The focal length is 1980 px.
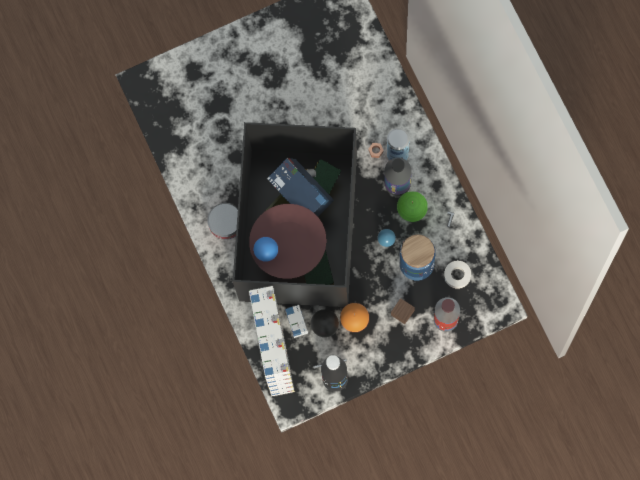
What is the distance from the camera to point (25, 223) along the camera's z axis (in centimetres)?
573.5

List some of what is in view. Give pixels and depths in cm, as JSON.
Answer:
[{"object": "bottle", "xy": [397, 176], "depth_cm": 465.3}, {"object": "ball", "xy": [324, 323], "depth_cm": 464.5}]

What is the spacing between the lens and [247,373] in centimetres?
561.2

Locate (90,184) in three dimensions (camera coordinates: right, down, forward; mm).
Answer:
(-667, -161, 5757)

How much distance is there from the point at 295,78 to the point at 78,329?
120.7cm

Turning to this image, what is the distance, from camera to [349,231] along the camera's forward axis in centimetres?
453.7

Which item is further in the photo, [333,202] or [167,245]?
[167,245]

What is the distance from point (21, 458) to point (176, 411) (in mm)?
454

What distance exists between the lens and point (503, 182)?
520.2 cm

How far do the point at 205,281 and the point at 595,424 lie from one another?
117.7 cm

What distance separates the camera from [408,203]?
15.442 ft

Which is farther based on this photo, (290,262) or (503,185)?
(503,185)

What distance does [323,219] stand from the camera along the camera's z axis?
15.648 feet

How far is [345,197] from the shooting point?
478.1 centimetres

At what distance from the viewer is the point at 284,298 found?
15.306 ft

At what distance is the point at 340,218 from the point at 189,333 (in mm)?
1022

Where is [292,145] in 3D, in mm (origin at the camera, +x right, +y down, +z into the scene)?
(-66, -227, 4755)

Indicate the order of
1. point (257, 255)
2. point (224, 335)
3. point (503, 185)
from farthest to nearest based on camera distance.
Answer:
1. point (224, 335)
2. point (503, 185)
3. point (257, 255)
